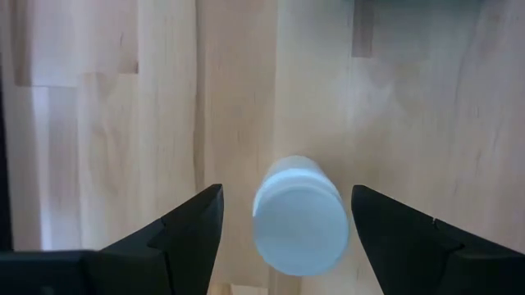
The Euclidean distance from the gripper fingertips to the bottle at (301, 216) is 0.6 inches.
